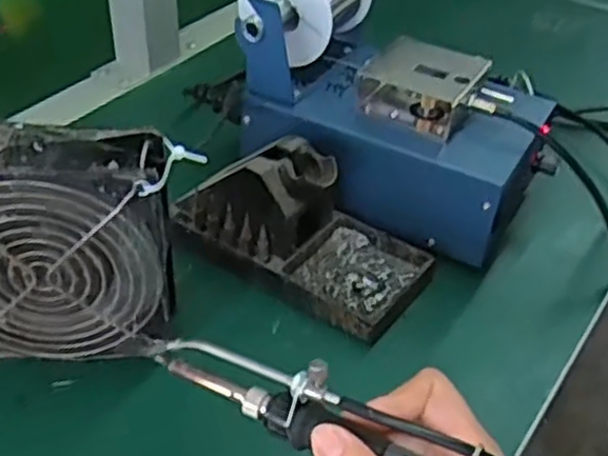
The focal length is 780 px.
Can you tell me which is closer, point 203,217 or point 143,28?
point 203,217

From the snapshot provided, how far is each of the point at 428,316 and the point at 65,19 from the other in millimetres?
774

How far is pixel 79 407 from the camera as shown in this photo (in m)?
0.40

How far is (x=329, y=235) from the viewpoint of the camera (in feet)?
1.64

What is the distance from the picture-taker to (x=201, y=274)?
47.3cm

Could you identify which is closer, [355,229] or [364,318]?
[364,318]

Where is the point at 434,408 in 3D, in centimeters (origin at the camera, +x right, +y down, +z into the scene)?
(5.4, 7.4, 31.5)

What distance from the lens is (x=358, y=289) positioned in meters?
0.47

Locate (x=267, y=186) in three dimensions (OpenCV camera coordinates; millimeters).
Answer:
(-21, -23, 447)

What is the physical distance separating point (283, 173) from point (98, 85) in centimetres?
28.5

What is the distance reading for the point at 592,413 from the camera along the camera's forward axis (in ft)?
4.25

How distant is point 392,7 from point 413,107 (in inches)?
17.78

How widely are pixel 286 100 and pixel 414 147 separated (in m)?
0.09

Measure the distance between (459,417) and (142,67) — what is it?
45.5 cm

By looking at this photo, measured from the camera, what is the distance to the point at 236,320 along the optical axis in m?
0.45

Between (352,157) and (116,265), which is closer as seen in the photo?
(116,265)

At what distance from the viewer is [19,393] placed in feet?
1.32

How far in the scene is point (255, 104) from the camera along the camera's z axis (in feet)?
1.67

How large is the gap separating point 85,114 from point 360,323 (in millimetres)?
350

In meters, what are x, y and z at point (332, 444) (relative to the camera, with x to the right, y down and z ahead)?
(0.011, 0.084, 0.296)

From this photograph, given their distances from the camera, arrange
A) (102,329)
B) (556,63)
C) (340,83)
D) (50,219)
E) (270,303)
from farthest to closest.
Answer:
(556,63), (340,83), (270,303), (102,329), (50,219)

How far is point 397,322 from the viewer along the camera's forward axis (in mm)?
465

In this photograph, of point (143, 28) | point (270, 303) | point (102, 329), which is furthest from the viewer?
point (143, 28)
